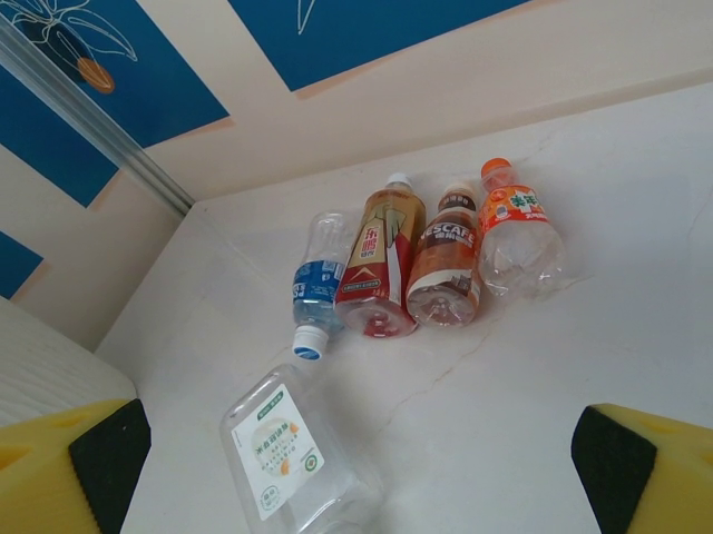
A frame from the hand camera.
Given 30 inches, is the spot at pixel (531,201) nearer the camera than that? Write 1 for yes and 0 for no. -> 1
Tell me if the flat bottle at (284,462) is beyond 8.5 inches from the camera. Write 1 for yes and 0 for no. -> 1
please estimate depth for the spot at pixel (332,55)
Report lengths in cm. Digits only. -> 50.7
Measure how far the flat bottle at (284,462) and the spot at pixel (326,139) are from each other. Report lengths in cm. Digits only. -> 44.3
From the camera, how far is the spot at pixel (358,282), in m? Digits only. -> 0.375
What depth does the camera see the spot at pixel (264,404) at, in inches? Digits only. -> 14.2
